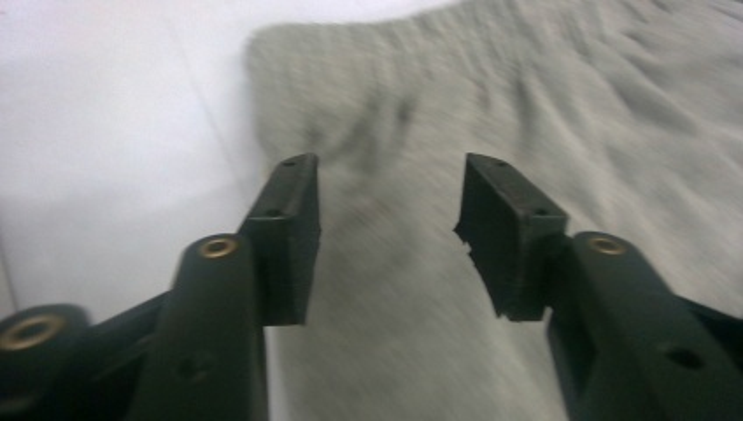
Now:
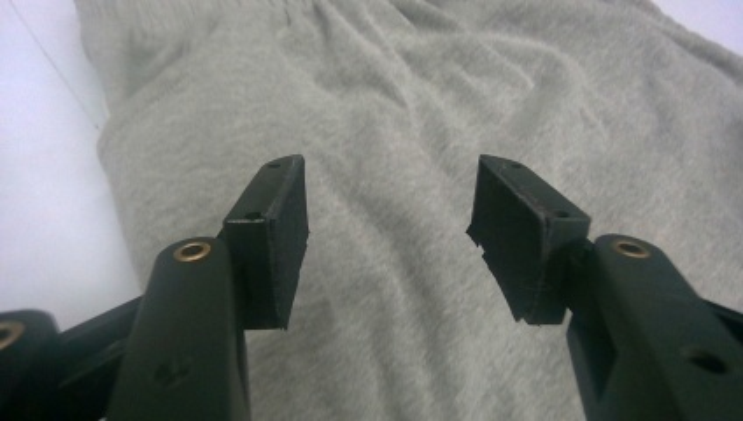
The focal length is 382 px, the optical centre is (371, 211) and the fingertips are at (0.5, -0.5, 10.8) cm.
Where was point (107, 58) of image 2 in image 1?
[279, 136]
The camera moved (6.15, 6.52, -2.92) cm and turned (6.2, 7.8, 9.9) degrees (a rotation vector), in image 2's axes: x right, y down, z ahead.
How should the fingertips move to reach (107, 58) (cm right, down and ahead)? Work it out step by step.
Same point in image 1: (279, 136)
Lens distortion: small
Without the rotation = (279, 136) rotated by (-6.2, -7.8, -9.9) degrees = (215, 198)
Parallax in y = 198 - 58 = 140 px
Pixels from centre = 198 - 211 = -13 px
Depth = (focal length * move down - pixels from centre * move ahead) / parallax = (382 * 6.52 - (-13) * (-2.92)) / 140 = (2490.64 - 37.96) / 140 = 2452.68 / 140 = 17.5 cm
Right of the camera ≈ -12.3 cm
Down from the camera ≈ -7.1 cm
Offset = (right, down, depth) - fingertips = (-12.3, -7.1, 17.5) - (0.5, -0.5, 10.8) = (-12.8, -6.6, 6.7) cm
Would closing now pinch that exact spot? no
